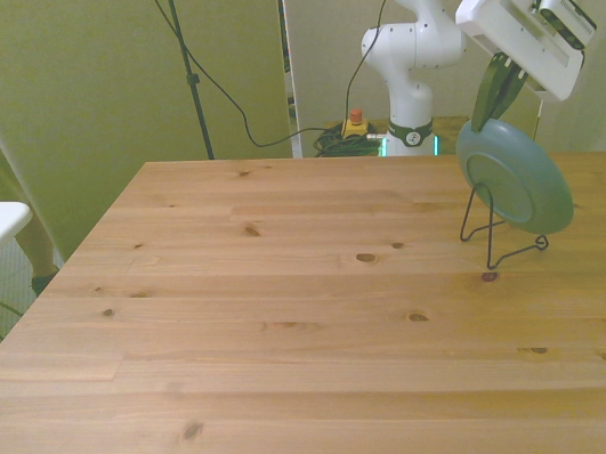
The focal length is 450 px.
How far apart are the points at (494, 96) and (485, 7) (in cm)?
10.8
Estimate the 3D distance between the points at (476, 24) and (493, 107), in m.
0.11
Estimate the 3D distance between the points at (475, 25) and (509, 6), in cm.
5.3
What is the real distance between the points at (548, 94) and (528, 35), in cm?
9.1
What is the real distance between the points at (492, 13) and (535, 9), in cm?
6.4
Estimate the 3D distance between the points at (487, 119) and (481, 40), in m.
0.10
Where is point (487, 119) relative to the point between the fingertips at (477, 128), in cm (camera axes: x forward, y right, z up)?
-0.5, 1.2, 1.1
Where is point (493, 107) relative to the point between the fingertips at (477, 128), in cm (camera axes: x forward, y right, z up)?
-0.4, 1.9, 2.6
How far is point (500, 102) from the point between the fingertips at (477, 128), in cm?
4.3
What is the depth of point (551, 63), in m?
0.59
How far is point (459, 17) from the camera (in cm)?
54.8
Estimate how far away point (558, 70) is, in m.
0.59
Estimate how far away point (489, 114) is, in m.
0.57
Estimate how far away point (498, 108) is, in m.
0.57
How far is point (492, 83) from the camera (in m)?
0.57
